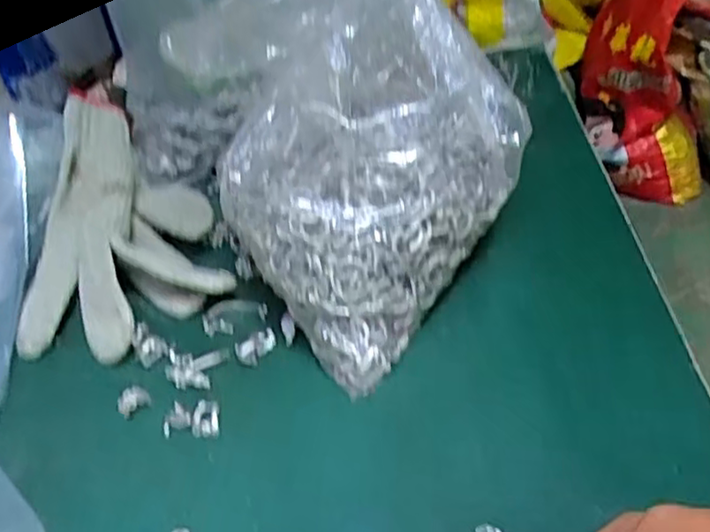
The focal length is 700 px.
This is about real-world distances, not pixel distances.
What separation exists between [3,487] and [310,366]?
153 millimetres

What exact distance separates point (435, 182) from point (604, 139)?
4.563 ft

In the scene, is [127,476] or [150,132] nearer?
[127,476]

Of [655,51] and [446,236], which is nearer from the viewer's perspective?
[446,236]

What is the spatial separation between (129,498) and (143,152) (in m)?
0.276

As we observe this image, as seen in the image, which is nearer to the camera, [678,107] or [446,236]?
[446,236]

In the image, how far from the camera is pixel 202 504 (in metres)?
0.314

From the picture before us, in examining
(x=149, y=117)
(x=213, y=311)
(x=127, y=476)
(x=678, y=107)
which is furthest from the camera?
(x=678, y=107)

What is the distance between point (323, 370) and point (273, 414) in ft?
0.113

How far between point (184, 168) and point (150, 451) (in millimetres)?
229

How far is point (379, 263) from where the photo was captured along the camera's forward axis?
34.1 centimetres

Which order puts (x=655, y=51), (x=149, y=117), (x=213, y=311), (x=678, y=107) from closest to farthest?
(x=213, y=311) < (x=149, y=117) < (x=655, y=51) < (x=678, y=107)

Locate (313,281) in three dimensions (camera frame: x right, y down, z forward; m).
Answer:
(-0.021, 0.008, 0.343)

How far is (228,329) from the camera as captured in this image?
0.394 metres

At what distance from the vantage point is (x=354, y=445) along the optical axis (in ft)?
1.073

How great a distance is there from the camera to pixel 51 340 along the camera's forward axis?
0.399m

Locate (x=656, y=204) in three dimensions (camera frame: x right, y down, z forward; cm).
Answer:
(70.4, -14.4, 163.5)

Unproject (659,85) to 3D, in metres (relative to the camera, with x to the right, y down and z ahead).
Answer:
(0.664, -0.395, 1.530)

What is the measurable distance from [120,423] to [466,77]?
0.251 metres

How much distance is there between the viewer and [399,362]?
1.174 feet

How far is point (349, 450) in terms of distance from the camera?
0.326 meters

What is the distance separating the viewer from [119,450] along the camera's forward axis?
33.9cm

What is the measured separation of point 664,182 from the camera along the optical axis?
1629 mm
